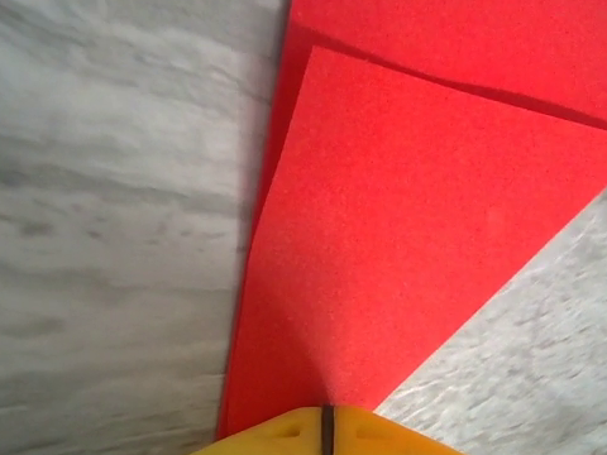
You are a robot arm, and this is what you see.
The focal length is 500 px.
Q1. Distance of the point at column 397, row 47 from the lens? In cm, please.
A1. ~8.1 cm

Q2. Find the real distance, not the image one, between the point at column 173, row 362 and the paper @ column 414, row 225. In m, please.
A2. ~0.048 m

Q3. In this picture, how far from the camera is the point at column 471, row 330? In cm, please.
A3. ~11.5 cm

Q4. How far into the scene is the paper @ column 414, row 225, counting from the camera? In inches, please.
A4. ~3.6 in

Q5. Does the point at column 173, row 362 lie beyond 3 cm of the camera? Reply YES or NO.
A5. YES

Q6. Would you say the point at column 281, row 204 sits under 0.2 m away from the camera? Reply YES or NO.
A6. YES

